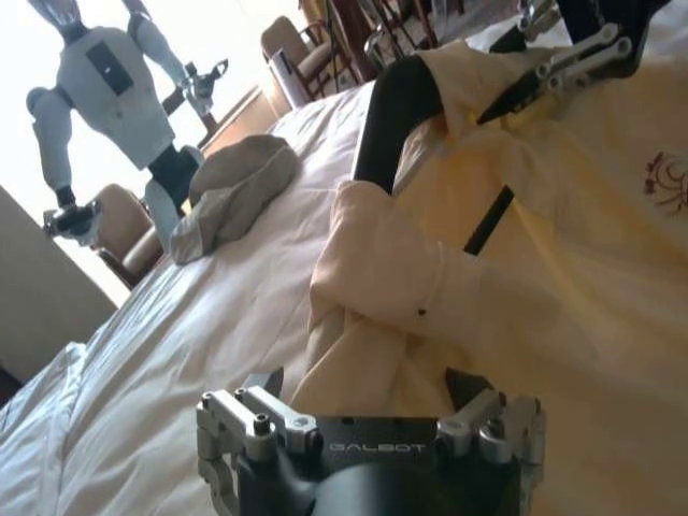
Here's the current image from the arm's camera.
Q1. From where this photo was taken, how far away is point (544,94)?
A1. Its depth is about 314 millimetres.

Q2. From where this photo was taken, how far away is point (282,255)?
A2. Its depth is about 656 millimetres.

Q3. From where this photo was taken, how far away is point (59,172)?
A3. Its depth is about 1295 millimetres.

